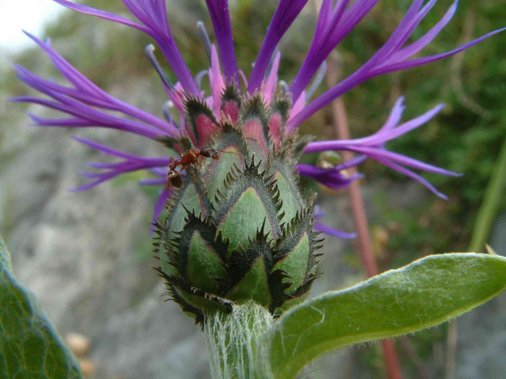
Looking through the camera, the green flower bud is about 2 inches away.
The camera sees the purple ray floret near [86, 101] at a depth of 3 inches.
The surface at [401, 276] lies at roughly 2 inches from the camera.
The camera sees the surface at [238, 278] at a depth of 2 inches.
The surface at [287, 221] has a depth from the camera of 2 inches.
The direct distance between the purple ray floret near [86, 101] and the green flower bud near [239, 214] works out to 1 inch.
